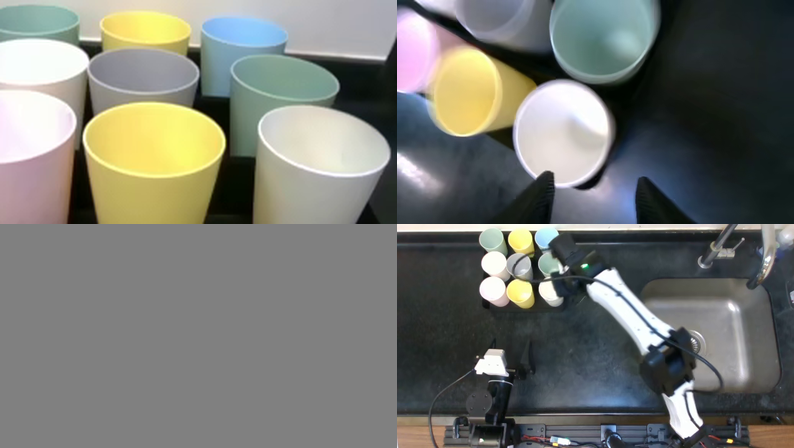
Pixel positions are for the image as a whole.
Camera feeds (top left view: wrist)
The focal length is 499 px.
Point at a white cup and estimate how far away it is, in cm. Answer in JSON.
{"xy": [321, 175], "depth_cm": 24.7}
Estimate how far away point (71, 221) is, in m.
0.327
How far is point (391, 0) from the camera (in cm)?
47.7
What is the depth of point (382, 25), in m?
0.489
